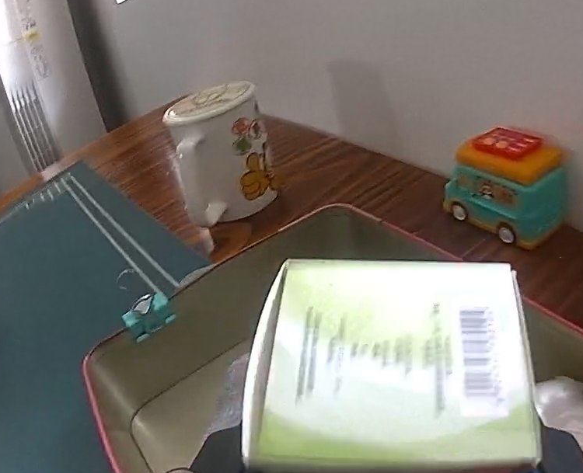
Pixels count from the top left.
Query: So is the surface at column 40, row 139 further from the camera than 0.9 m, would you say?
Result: yes
